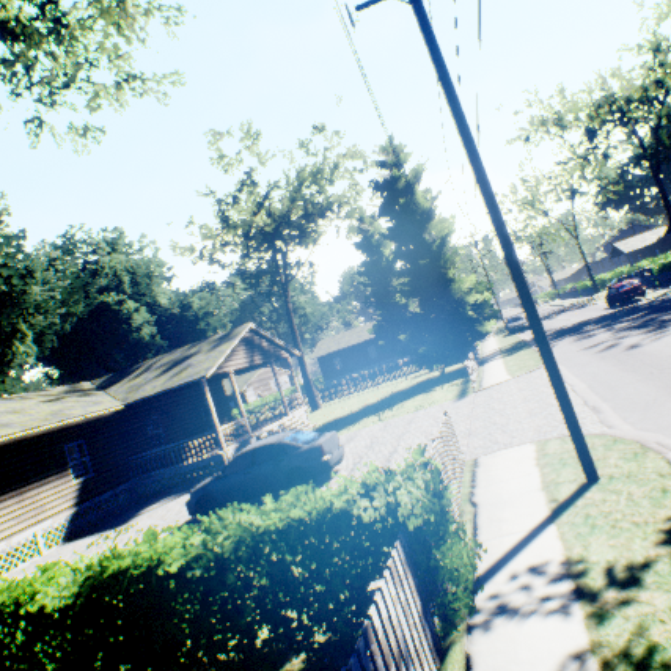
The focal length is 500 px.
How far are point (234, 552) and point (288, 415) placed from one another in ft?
80.6

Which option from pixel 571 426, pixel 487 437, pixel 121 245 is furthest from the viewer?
pixel 121 245

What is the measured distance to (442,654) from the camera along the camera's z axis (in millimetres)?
5303

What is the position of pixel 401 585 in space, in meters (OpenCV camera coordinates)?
(0.65, 2.34, 4.90)

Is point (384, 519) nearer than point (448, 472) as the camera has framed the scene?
Yes

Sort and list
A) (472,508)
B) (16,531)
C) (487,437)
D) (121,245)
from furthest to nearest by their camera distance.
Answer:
(121,245), (16,531), (487,437), (472,508)

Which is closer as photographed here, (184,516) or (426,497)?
(426,497)

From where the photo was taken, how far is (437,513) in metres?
5.56

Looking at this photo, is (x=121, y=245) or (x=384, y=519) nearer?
(x=384, y=519)

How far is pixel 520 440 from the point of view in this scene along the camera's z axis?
11.5 meters

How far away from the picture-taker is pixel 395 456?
14.9 metres

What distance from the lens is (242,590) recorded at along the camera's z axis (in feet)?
20.0

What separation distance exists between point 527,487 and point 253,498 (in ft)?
32.9

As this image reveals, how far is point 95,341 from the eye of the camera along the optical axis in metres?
54.9

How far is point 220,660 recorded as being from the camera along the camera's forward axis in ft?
20.9

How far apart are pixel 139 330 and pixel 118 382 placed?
2878 centimetres

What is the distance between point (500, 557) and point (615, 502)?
5.95ft

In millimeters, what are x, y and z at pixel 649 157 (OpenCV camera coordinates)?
(23848, -13463, 34852)

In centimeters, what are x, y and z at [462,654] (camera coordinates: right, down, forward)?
(127, 309, 505)

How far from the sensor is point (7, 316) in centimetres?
3029

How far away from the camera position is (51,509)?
20.9 metres

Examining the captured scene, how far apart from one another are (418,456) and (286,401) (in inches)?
990

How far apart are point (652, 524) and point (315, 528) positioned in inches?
159
